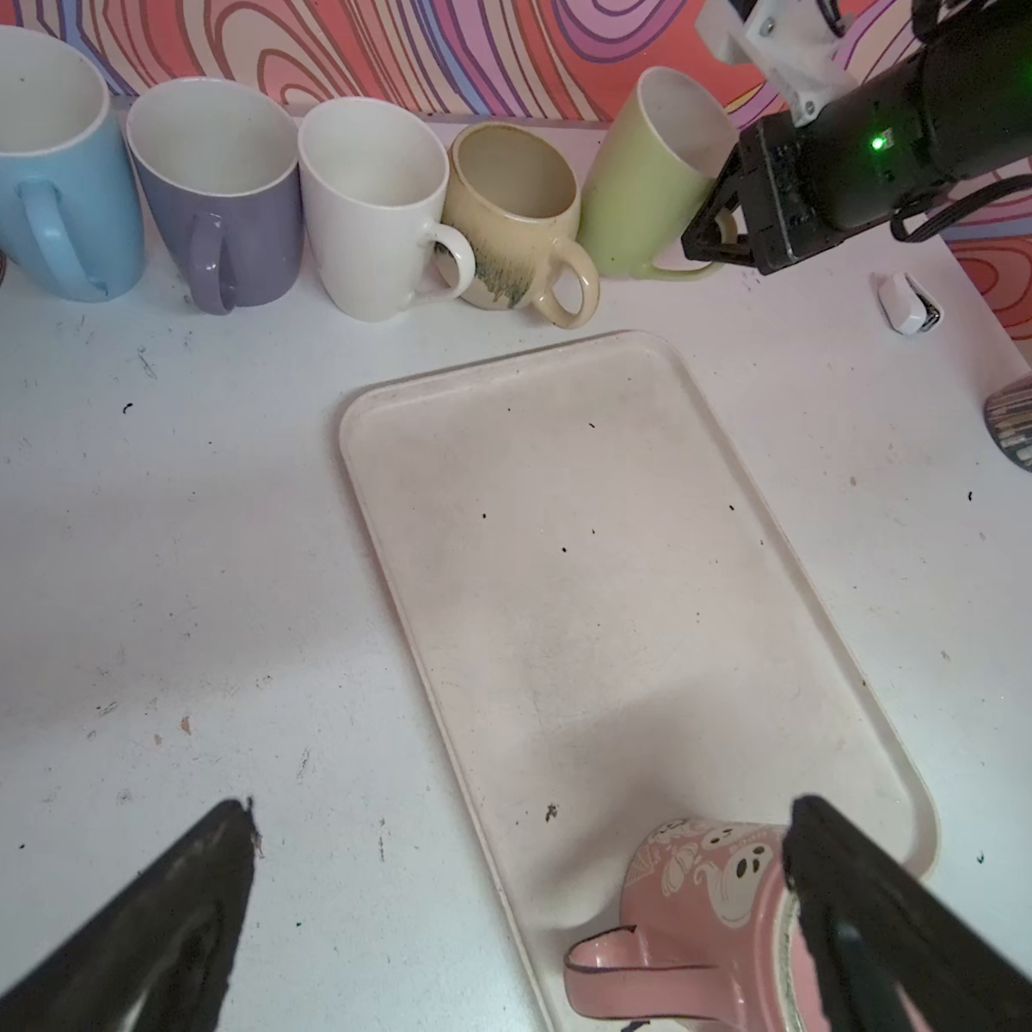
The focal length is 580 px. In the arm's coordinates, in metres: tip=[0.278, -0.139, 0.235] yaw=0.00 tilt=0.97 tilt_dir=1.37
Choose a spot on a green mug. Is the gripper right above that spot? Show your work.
Green mug: pixel (646, 179)
Spot straight below the gripper: (390, 832)
Error right in the picture ≈ 0.111 m
Error up in the picture ≈ 0.330 m
Picture right, in the arm's axes = (cos(yaw), sin(yaw)) = (cos(0.00), sin(0.00)) = (1.000, 0.000)
Picture up, in the arm's axes = (-sin(yaw), cos(yaw)) = (0.000, 1.000)
Move = error right · picture right + error up · picture up = 0.111 · (1.000, 0.000) + 0.330 · (0.000, 1.000) = (0.111, 0.330) m
New position = tip + move = (0.278, -0.139) + (0.111, 0.330) = (0.389, 0.191) m
Distance to move = √(0.111² + 0.330²) = 0.348 m
Lined up (within 0.02 m)? 0.348 ≥ 0.02, so no
